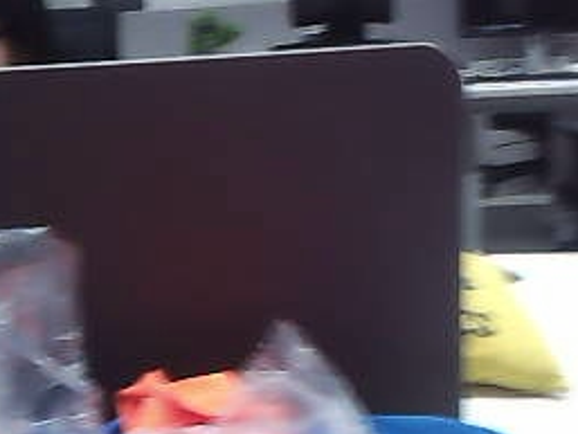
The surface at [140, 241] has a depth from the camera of 0.778 m.
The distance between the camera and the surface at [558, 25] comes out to 4.502 m.
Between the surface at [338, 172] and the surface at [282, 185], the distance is 0.042 m.
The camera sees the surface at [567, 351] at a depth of 1.124 m.
